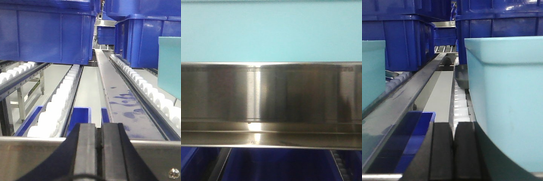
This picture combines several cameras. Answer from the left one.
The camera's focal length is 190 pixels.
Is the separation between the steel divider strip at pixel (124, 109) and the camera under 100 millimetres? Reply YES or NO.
NO
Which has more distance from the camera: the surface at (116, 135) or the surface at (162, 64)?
the surface at (162, 64)
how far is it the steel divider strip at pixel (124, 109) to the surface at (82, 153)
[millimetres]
176 millimetres
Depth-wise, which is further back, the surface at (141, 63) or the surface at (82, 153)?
the surface at (141, 63)
